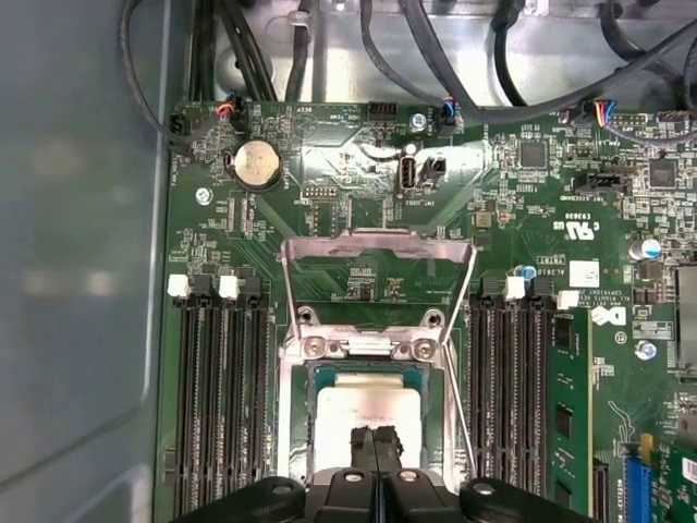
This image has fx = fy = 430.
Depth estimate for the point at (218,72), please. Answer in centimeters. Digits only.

21.2

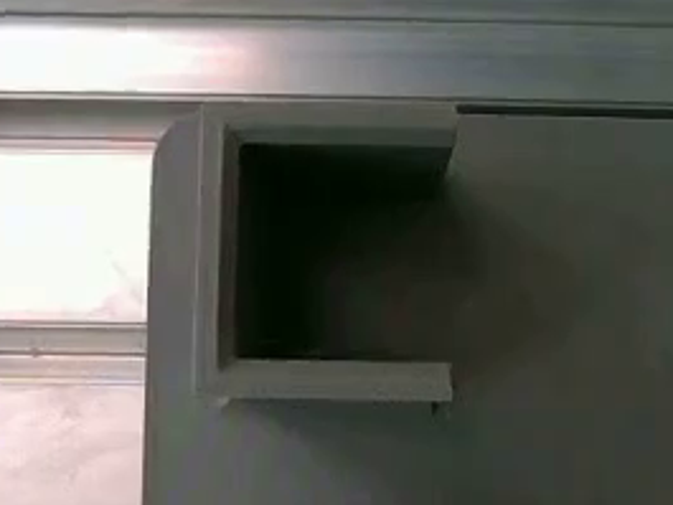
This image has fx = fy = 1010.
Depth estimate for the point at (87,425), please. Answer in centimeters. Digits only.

17.3

